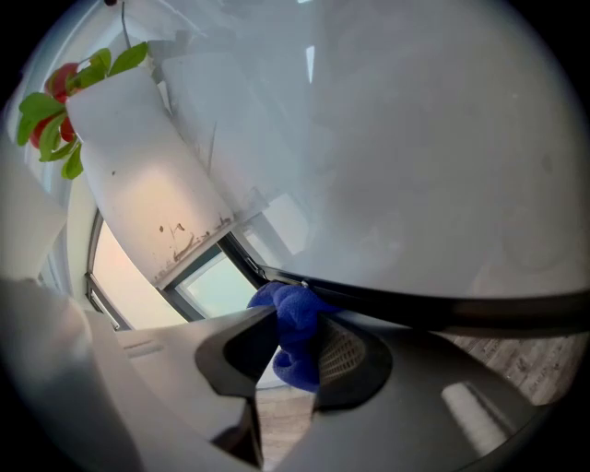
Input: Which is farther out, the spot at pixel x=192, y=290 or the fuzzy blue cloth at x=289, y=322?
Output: spot at pixel x=192, y=290
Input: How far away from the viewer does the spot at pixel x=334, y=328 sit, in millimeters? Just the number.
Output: 74
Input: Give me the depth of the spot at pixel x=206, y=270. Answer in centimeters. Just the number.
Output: 77.1
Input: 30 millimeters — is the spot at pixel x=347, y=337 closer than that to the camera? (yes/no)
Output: No.
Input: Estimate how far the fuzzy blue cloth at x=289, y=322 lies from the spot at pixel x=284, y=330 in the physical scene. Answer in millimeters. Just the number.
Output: 10
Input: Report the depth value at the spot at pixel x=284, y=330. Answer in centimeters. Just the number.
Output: 9.2
